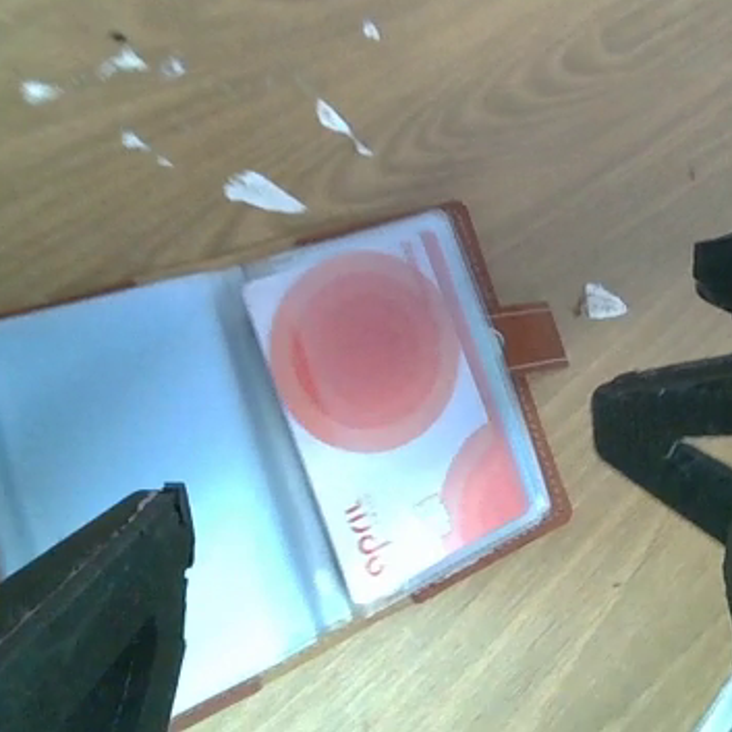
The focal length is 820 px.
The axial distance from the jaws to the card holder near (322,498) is 8.5 centimetres.
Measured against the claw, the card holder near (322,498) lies left.
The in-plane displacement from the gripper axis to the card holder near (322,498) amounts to 3.3 centimetres to the left and 7.3 centimetres down.
